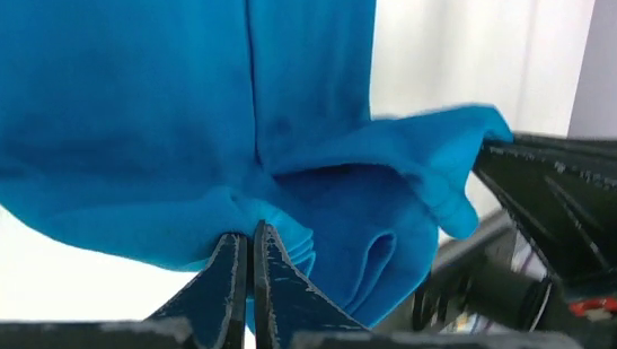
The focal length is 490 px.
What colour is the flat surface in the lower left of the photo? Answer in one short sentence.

The surface is white.

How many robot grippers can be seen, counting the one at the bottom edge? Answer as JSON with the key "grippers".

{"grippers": 2}

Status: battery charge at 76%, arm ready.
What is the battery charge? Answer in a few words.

It is at 76%.

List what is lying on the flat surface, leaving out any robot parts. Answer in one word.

Cloth

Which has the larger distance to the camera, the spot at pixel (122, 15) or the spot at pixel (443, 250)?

The spot at pixel (443, 250).

